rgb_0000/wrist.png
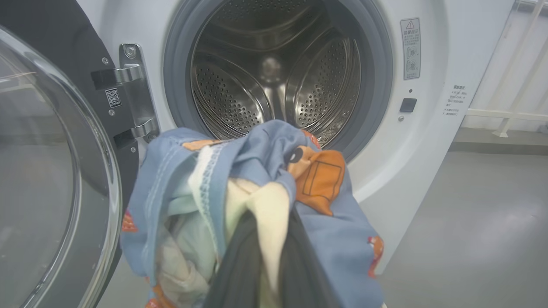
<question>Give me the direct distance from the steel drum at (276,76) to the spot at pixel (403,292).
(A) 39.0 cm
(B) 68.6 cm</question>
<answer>B</answer>
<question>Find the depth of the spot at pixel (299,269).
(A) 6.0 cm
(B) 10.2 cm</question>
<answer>A</answer>
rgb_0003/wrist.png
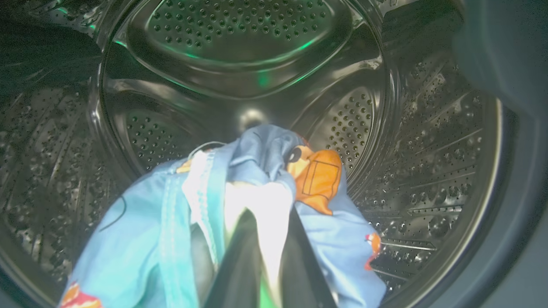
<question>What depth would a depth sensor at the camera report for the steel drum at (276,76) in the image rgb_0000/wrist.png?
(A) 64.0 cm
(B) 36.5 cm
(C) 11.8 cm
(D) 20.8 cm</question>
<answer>A</answer>
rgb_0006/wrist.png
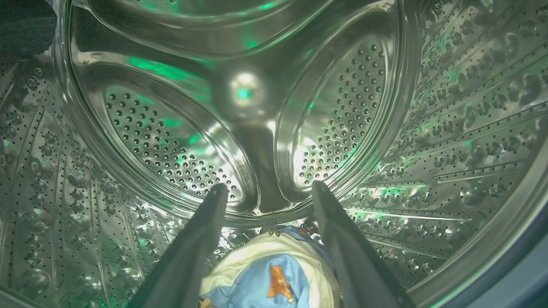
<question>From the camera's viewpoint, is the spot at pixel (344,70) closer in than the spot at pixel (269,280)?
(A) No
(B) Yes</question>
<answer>A</answer>
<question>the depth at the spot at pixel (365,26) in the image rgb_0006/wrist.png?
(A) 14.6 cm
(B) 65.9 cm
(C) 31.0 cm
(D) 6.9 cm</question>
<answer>C</answer>
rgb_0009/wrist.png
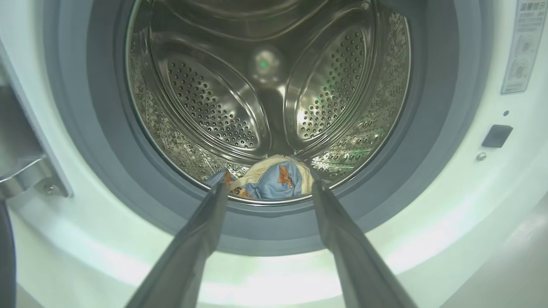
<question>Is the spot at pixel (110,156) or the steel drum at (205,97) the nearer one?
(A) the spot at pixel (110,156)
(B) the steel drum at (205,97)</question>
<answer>A</answer>
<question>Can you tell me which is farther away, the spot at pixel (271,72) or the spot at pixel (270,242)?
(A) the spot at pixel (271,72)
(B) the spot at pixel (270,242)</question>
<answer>A</answer>
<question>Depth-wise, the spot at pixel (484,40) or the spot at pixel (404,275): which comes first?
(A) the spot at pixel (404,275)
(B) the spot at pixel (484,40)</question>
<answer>B</answer>
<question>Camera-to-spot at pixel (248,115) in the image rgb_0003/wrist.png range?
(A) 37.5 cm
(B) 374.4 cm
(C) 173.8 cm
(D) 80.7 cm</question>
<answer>A</answer>
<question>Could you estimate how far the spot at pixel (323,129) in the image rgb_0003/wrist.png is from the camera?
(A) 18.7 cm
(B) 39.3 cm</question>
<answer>B</answer>
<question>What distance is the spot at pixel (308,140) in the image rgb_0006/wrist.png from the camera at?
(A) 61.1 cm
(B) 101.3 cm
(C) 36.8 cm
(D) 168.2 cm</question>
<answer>C</answer>
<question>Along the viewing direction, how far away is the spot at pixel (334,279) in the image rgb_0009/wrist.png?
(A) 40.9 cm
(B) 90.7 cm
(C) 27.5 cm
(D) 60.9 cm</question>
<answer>C</answer>
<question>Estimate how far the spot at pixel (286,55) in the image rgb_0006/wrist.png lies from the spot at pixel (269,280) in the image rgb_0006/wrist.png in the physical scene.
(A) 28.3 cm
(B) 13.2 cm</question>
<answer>A</answer>
